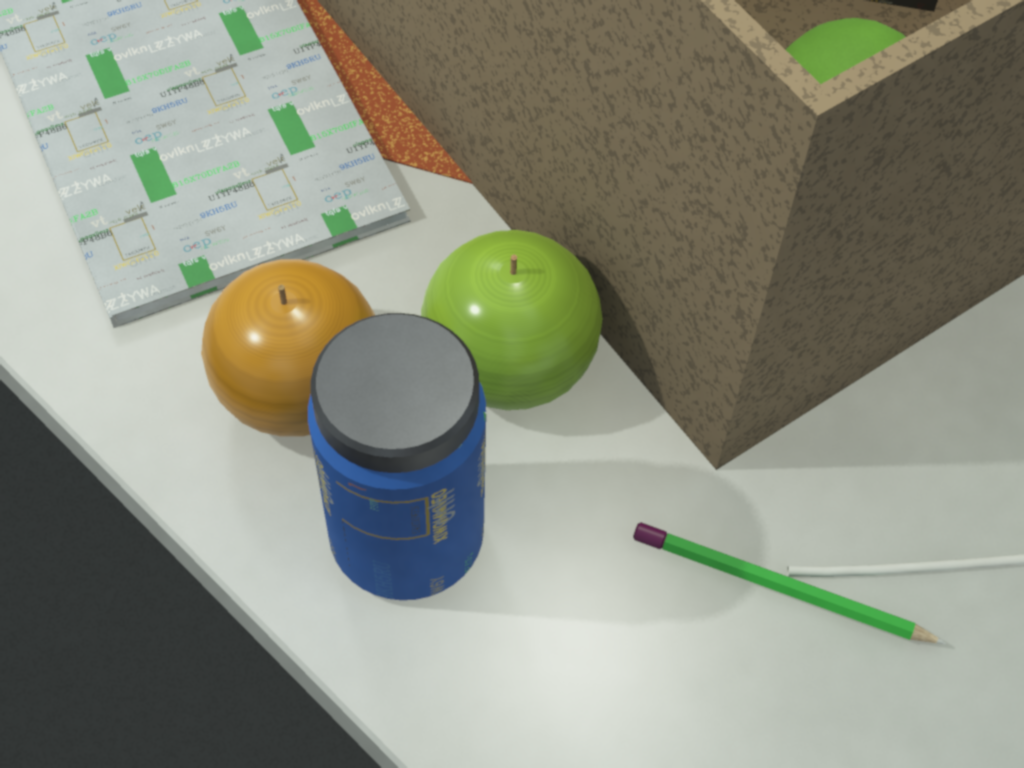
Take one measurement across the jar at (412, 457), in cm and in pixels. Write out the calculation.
True span: about 5.9 cm
Edges: (314, 457), (485, 457)
Span in the image = 485 - 314 = 171 px
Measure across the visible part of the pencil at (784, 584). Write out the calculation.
True span: about 12.5 cm
Edges: (635, 530), (943, 643)
Span in the image = sqrt((943 - 635)^2 + (643 - 530)^2) = 328 px
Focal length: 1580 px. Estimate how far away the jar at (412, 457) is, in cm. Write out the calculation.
Depth = focal length * true span / span in the image = 1580 * 5.9 / 171 = 54.5 cm
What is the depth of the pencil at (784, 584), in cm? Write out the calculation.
Depth = focal length * true span / span in the image = 1580 * 12.5 / 328 = 60.2 cm
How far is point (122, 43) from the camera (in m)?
0.75
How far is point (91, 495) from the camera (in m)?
1.40
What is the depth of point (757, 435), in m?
0.65
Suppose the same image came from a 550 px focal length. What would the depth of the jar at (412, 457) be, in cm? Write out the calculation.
Depth = focal length * true span / span in the image = 550 * 5.9 / 171 = 19.0 cm
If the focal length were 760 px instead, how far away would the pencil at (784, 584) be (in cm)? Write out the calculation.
Depth = focal length * true span / span in the image = 760 * 12.5 / 328 = 29.0 cm
